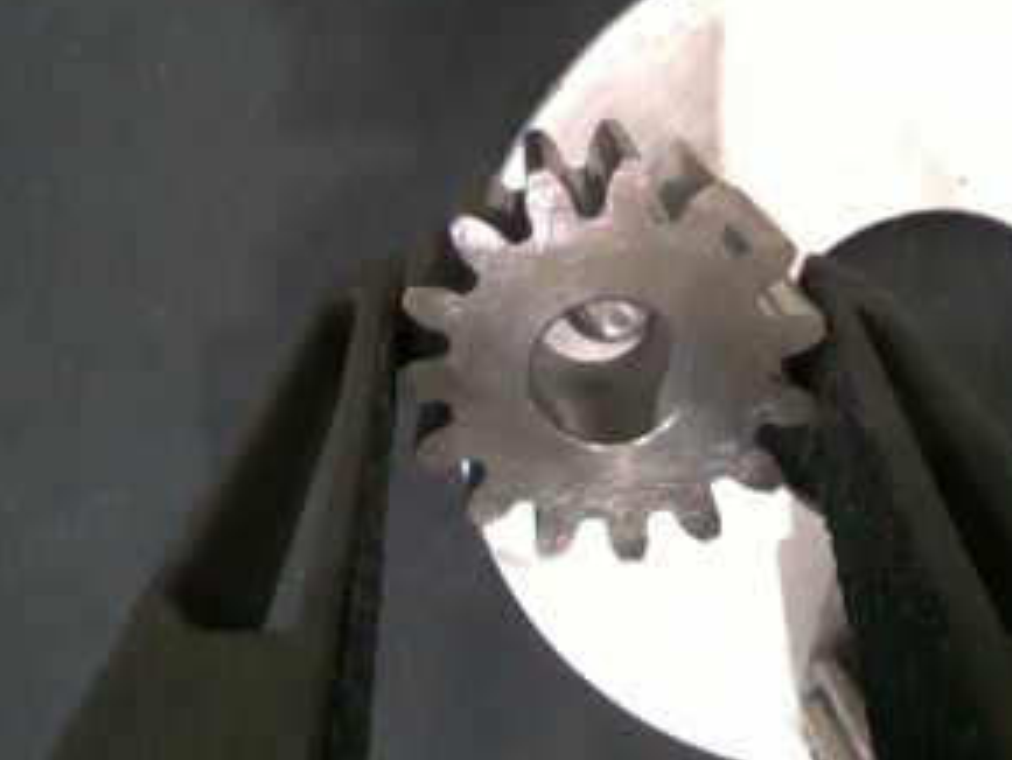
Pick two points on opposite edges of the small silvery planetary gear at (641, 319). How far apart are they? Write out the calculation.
True span ≈ 4.2 cm
Edge pixels: (467, 509), (749, 202)
Apparent span = √((749 − 467)² + (509 − 202)²) = 417 px
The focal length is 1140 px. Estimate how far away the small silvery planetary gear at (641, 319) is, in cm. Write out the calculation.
Depth = focal length × true span / apparent span = 1140 × 4.2 / 417 = 11.5 cm
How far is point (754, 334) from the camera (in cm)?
10.9
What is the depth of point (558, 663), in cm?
18.5
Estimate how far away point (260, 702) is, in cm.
7.1
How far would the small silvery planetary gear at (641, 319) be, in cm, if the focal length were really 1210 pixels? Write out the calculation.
Depth = focal length × true span / apparent span = 1210 × 4.2 / 417 = 12.2 cm
